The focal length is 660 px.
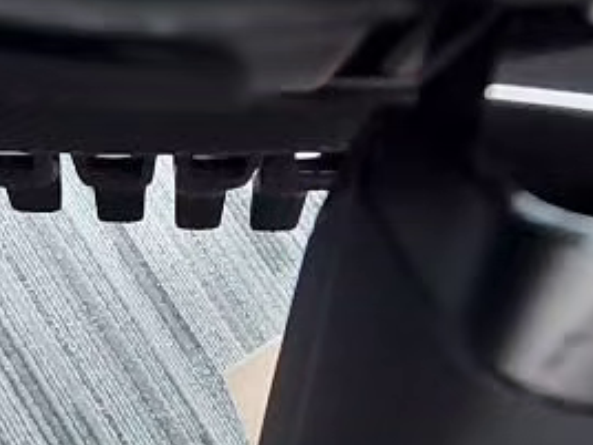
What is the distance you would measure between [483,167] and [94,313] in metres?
0.488

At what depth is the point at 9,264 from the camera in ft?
1.600

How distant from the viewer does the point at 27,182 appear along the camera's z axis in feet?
0.391

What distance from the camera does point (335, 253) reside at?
71 millimetres

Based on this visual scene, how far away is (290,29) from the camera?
0.169ft

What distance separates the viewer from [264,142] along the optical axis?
75 mm

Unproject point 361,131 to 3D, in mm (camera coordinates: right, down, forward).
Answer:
(6, -9, 70)

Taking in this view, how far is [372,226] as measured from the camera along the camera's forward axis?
6.6cm

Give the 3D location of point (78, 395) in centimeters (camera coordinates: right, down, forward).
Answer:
(-16.5, 13.1, 47.3)

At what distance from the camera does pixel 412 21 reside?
2.08 inches

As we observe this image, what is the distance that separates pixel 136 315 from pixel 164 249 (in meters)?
0.066

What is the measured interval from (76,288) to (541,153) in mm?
494

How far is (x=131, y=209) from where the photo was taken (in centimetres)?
14.9

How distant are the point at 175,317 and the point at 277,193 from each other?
1.415ft

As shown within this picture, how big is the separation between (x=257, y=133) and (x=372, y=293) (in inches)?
0.83

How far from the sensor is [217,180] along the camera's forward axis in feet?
0.386

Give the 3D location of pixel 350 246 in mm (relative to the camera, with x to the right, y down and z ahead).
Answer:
(5, 2, 68)

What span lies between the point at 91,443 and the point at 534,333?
18.54 inches
